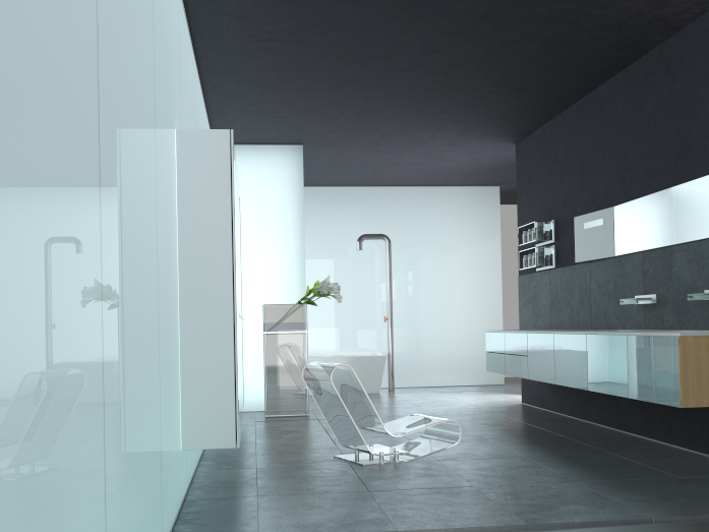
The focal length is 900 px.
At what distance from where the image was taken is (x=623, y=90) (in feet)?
31.1

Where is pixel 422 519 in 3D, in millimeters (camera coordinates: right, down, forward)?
(415, 1543, 5422)

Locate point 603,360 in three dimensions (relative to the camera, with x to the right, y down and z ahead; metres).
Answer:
(2.25, 0.85, 8.07)

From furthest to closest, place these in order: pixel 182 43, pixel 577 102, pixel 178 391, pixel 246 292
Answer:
pixel 246 292, pixel 577 102, pixel 182 43, pixel 178 391

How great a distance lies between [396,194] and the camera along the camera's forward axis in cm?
1696

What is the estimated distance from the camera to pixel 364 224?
55.3 feet

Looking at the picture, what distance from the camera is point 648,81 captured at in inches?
349

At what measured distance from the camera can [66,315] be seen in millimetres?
2461

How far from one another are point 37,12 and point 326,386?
18.5 ft

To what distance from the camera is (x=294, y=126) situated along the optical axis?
1183cm

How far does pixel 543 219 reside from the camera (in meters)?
12.0

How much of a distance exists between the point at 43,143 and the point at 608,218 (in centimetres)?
826

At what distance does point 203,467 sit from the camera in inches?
302

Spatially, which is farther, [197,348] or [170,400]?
[197,348]

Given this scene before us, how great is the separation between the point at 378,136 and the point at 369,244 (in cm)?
450

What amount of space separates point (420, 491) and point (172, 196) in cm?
266

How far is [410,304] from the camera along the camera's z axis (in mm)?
16843

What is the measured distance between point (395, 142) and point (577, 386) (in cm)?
542

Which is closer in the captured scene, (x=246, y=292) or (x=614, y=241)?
(x=614, y=241)

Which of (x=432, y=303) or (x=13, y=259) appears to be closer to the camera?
(x=13, y=259)

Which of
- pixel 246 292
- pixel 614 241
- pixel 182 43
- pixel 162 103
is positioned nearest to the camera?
pixel 162 103

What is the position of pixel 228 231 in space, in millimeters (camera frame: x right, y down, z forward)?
(-875, -238, 6290)

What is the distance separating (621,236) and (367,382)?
6.97 metres
